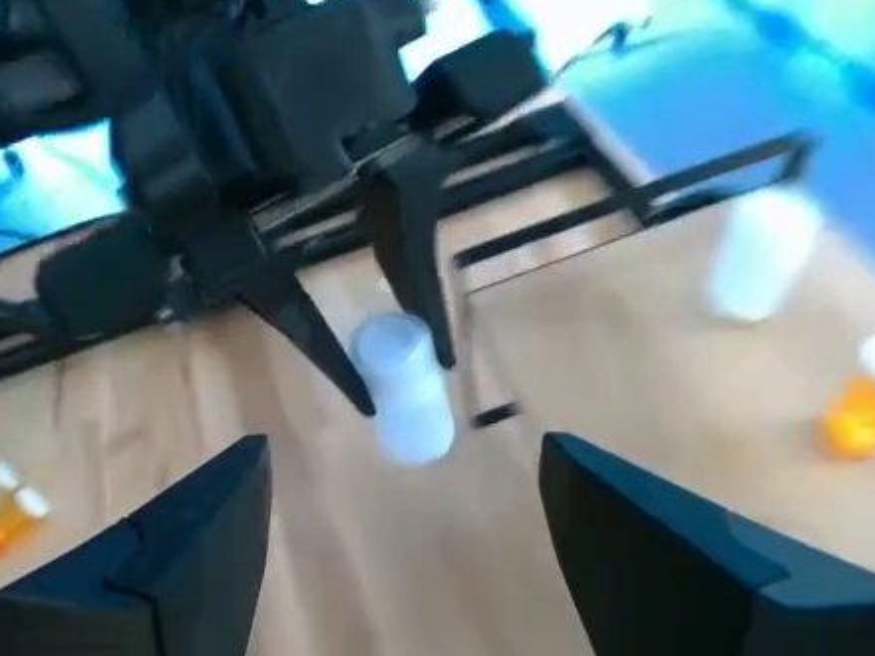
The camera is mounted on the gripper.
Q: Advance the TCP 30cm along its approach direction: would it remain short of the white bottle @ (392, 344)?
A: no
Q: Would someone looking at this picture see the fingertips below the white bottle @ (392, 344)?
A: yes
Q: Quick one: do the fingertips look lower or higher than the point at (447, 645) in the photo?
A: higher
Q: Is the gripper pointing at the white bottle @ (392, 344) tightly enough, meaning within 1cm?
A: no
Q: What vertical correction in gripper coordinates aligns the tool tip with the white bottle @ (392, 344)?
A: 2.7cm down
